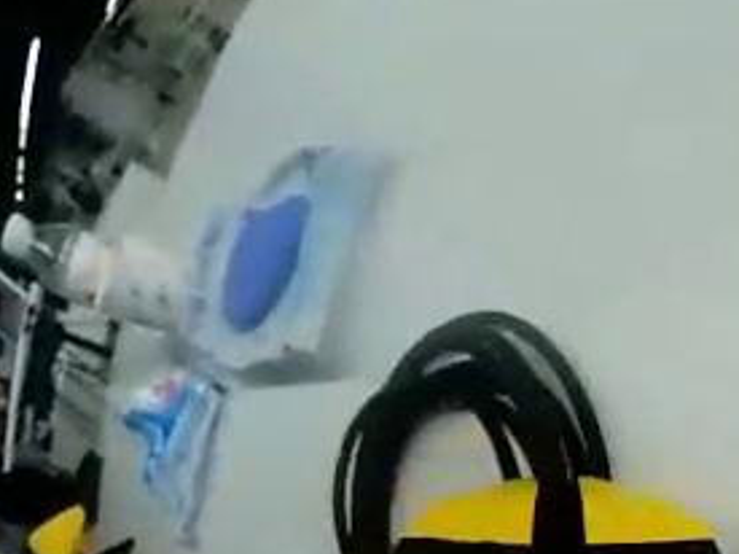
> Could you estimate how far the flat packet at column 278, row 251 is from the camera (millimeters)? A rough figure will do.
About 300 millimetres
> Please tell me the depth of the spot at pixel column 256, row 41 as seen from the camera. (Unit: millimeters) A rough figure will do.
About 722 millimetres
> How far into the scene is the spot at pixel column 587, row 377, counting from the camera (millimeters)? A rough figure will do.
About 133 millimetres
> how about the spot at pixel column 627, row 14, is it farther than 90 millimetres from the camera
True or false?
True
> which one is more distant the spot at pixel column 584, row 63 or the spot at pixel column 702, row 103
The spot at pixel column 584, row 63
